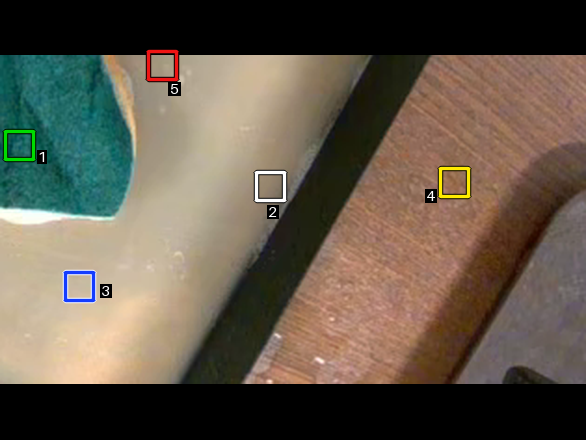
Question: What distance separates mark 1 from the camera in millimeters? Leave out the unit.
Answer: 195

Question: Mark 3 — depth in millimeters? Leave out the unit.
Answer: 237

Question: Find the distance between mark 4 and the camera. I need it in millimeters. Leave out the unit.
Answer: 311

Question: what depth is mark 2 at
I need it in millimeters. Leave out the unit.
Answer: 266

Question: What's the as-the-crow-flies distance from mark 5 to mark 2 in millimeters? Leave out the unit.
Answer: 69

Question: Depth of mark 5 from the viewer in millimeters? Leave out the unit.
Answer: 241

